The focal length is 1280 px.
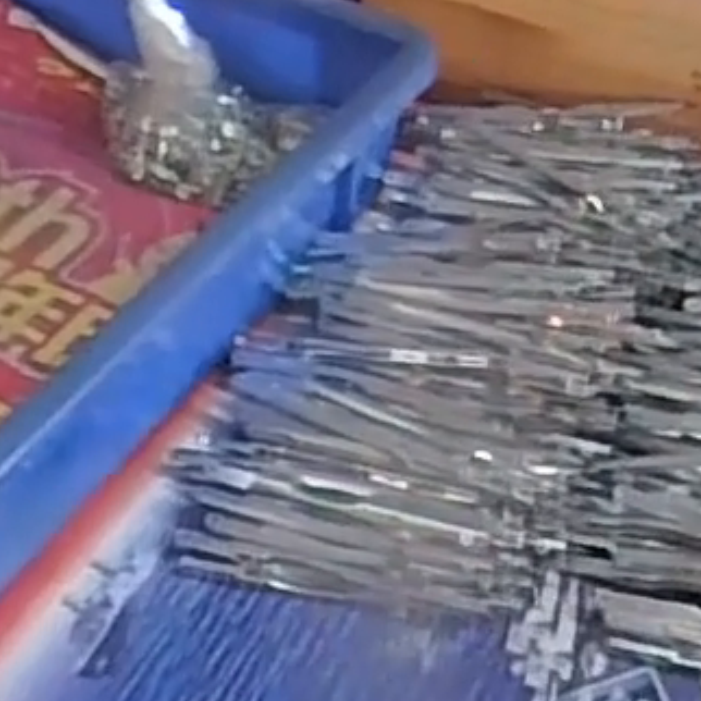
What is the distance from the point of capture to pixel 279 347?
1.622ft

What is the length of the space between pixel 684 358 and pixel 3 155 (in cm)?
31.9

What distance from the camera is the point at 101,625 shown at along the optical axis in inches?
16.68

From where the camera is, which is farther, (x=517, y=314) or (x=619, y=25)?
(x=619, y=25)

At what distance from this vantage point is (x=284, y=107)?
0.583 metres

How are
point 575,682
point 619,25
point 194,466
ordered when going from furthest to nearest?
1. point 619,25
2. point 194,466
3. point 575,682

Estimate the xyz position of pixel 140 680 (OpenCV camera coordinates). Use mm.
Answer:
(-67, 106, 410)

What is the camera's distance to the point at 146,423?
46.9 cm

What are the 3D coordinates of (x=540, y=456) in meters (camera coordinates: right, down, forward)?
(0.068, 0.038, 0.452)

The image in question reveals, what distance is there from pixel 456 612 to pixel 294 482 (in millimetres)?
72

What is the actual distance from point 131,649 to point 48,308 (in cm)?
16.1

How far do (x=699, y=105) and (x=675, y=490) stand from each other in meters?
0.206

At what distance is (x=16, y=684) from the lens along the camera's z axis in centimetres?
40.7

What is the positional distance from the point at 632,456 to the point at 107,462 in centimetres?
19.1

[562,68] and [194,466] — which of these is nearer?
[194,466]

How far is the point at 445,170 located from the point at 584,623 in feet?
0.695

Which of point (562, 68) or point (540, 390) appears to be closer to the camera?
point (540, 390)

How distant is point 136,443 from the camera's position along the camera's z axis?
0.468 metres

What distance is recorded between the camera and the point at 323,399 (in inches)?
18.55

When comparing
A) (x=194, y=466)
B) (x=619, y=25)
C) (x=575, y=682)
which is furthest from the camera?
(x=619, y=25)

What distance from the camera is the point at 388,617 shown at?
16.89 inches

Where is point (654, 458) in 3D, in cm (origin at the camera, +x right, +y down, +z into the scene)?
(11.3, 4.0, 47.0)

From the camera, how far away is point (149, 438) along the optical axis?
0.476 metres
